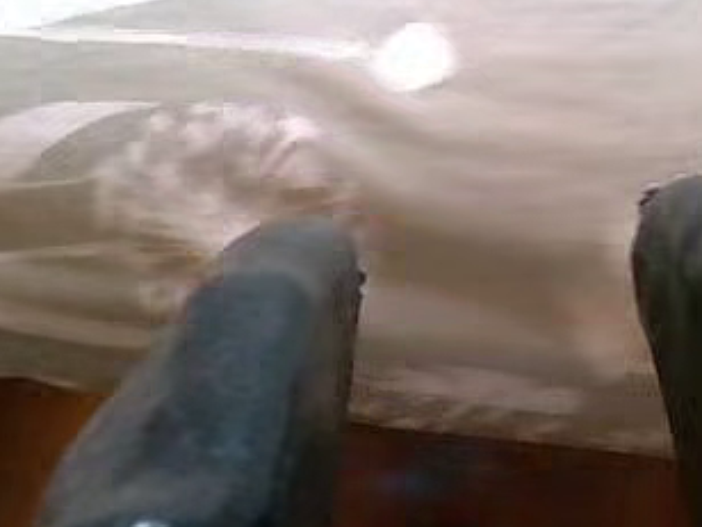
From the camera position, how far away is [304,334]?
7.0 cm

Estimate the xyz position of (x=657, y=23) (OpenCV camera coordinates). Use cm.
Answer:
(9.4, -7.4, 27.7)

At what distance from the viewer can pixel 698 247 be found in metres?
0.079

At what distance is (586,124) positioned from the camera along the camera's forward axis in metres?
0.279

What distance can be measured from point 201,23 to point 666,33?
5.73 inches

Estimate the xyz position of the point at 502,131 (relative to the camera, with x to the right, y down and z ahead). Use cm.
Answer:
(4.7, -4.1, 28.4)

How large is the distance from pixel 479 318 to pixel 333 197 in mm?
65

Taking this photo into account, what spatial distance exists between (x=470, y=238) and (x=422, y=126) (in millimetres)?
39

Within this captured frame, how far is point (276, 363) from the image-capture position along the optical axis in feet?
0.218

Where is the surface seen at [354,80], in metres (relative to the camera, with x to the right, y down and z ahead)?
(0.001, -0.056, 0.292)

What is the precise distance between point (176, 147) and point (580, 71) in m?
0.130

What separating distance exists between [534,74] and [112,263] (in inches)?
6.20

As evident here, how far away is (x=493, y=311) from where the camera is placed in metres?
0.310

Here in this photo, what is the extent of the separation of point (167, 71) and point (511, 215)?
4.64 inches

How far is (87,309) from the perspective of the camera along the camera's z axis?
1.120ft

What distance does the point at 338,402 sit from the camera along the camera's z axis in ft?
0.252

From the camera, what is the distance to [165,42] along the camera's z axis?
0.992ft

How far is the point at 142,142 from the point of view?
12.02 inches
